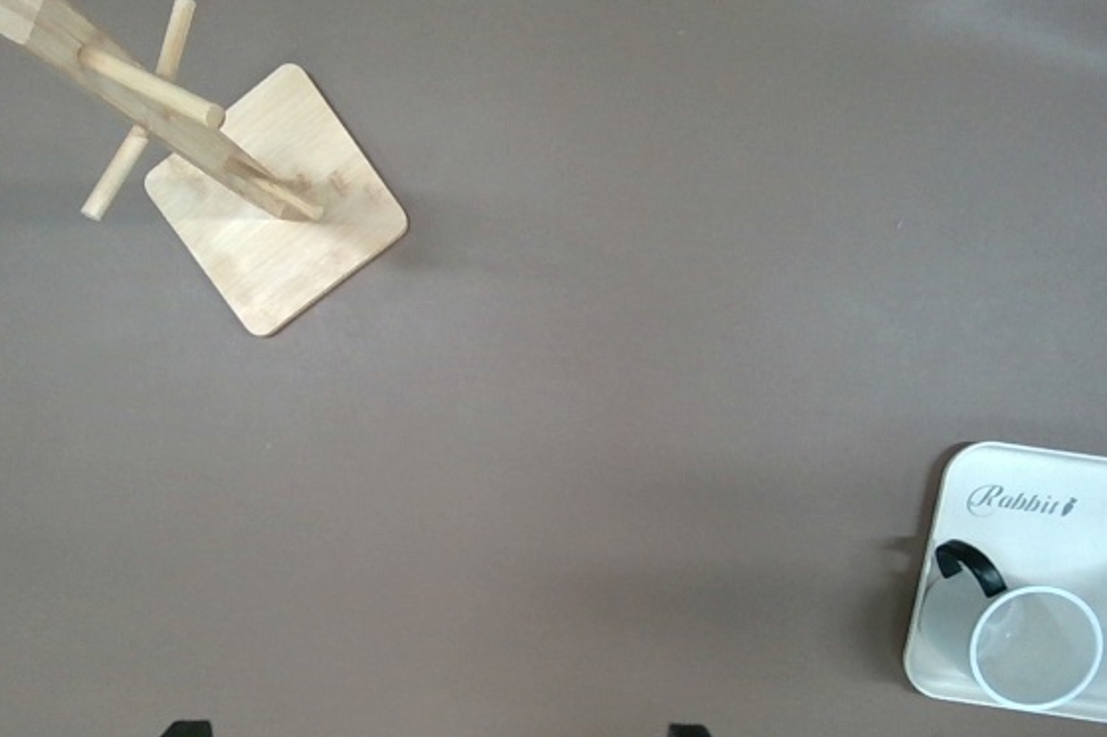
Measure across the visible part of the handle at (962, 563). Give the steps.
Actual size: about 5.9 cm
Opposite edges: (935, 551), (1005, 583)
Size in the image = sqrt((1005 - 935)^2 + (583 - 551)^2) = 77 px
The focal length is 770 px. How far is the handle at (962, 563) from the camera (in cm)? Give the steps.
Depth = focal length * actual size / size in the image = 770 * 5.9 / 77 = 59.0 cm
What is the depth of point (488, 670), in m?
0.667
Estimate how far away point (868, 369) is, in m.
0.626
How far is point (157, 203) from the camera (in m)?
0.623
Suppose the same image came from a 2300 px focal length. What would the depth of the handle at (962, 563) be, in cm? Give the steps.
Depth = focal length * actual size / size in the image = 2300 * 5.9 / 77 = 176.2 cm
